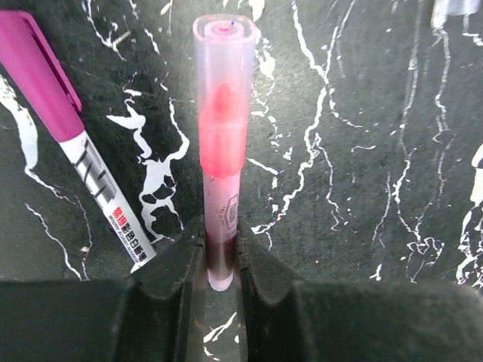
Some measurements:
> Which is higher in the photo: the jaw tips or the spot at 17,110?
The spot at 17,110
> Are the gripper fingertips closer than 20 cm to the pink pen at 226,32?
Yes
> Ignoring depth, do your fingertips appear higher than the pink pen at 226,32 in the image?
No
